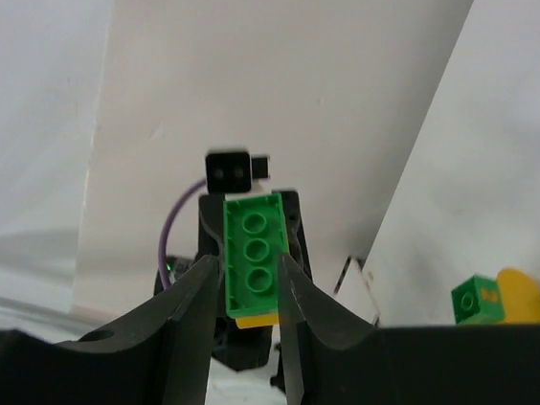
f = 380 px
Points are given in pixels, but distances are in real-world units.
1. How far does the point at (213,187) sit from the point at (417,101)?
Around 19.3 inches
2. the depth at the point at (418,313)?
Around 18.8 inches
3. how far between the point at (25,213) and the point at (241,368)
Around 24.9 inches
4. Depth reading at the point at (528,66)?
Around 16.0 inches
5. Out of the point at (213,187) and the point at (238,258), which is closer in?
The point at (238,258)
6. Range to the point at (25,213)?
Around 30.7 inches
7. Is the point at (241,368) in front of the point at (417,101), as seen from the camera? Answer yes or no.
Yes
